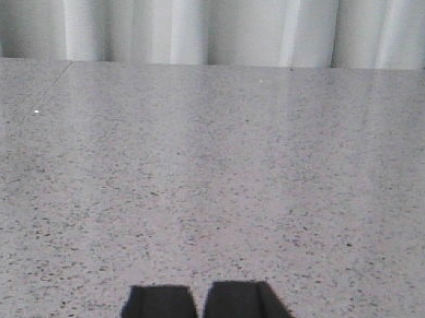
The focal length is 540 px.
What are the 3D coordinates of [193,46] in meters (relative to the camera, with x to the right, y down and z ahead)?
(-0.025, -0.143, 0.693)

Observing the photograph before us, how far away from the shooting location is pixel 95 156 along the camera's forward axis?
1.345 feet

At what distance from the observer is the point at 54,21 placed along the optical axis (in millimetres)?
686

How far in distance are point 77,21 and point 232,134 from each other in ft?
1.021

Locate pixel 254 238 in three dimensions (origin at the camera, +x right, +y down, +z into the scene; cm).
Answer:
(2.5, 4.7, 31.4)

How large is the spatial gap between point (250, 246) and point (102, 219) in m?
0.091

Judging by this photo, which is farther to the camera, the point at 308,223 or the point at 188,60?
the point at 188,60

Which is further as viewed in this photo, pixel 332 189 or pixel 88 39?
pixel 88 39

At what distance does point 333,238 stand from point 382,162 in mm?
133

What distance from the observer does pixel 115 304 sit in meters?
0.253

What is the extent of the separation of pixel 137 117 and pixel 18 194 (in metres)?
0.172

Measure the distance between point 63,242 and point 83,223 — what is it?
0.024 m

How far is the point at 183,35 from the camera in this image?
2.247ft

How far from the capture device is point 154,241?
30.5 cm

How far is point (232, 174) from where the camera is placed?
394 millimetres

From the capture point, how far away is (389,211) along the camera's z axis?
35.3 centimetres

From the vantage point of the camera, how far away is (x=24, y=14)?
681mm

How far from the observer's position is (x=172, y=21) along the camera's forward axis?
68.0 centimetres

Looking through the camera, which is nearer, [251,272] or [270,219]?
[251,272]

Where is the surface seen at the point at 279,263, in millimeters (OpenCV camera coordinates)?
(36, 56, 293)

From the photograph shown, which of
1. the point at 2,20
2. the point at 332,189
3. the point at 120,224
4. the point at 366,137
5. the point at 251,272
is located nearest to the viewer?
the point at 251,272

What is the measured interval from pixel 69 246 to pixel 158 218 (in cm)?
5.9

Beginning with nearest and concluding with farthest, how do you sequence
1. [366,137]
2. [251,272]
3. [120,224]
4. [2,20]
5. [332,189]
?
[251,272] < [120,224] < [332,189] < [366,137] < [2,20]
